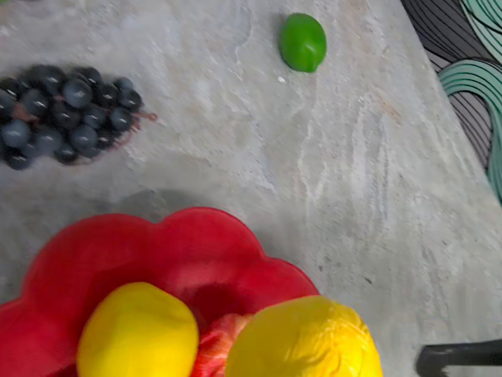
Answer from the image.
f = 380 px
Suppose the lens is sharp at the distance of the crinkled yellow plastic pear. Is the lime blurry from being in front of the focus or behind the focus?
behind the focus
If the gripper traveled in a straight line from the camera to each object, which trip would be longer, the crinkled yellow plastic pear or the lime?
the lime
